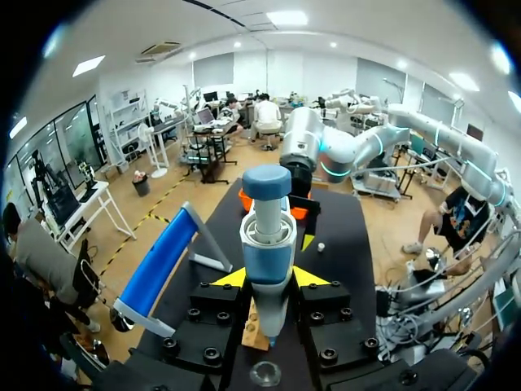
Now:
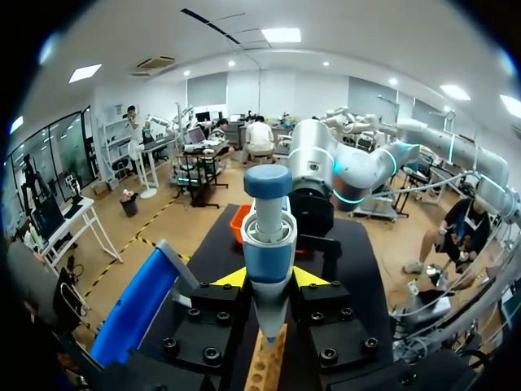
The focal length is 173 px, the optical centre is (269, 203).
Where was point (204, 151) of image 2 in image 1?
[213, 131]
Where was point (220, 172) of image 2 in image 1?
[229, 149]
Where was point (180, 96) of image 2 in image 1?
[187, 78]
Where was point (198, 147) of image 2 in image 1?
[207, 127]
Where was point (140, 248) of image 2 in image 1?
[153, 225]
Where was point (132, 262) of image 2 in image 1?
[145, 239]
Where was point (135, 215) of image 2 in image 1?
[147, 194]
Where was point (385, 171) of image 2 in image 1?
[371, 150]
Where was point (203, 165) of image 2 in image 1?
[212, 144]
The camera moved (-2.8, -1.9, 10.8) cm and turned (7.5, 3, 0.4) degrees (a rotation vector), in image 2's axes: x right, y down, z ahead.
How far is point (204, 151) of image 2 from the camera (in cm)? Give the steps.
In image 1: (213, 131)
Lens distortion: too large to triangulate
Depth by eye ≈ 178.2 cm
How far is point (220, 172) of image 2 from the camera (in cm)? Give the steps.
In image 1: (229, 149)
Lens distortion: small
Without the rotation = (229, 149) rotated by (-7.5, -3, -0.4) degrees = (220, 173)
Parallax in y = 173 - 172 = 1 px, too small to triangulate
Depth by eye ≈ 317.0 cm
